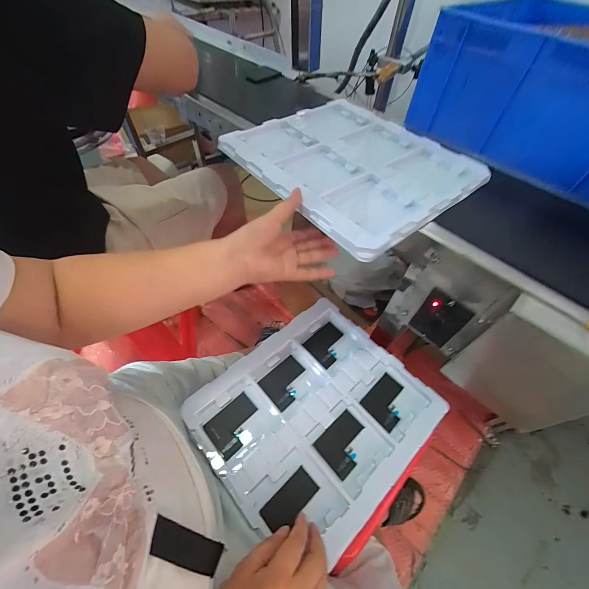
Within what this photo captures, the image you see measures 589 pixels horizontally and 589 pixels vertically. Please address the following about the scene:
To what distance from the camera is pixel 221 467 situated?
1.272ft

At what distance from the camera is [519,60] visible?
0.473 meters

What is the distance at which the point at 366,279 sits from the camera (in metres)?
0.835

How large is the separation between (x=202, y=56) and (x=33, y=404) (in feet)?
3.199

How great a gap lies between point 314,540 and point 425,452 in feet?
2.295

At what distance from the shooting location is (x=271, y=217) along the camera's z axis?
317mm

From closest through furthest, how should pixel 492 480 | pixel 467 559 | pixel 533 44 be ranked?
pixel 533 44
pixel 467 559
pixel 492 480

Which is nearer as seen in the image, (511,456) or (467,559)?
(467,559)

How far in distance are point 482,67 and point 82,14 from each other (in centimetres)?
63.1

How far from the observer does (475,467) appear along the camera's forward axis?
33.62 inches

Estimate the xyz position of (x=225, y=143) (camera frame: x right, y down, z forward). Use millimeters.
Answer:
(-108, -235, 440)

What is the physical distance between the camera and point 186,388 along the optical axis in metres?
0.477

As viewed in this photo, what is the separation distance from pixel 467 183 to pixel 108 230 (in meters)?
0.612

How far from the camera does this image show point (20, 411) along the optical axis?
166 mm

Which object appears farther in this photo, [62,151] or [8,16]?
[62,151]

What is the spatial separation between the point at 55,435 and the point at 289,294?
102.3cm

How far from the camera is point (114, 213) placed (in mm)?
549

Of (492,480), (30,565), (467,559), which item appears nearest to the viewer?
(30,565)

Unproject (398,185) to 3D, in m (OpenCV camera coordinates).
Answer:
(0.141, -0.147, 0.383)

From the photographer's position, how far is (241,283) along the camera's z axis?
312 millimetres

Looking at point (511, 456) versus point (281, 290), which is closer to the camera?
point (511, 456)

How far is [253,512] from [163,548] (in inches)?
6.15

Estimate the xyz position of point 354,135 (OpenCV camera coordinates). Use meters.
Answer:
(0.099, -0.263, 0.467)
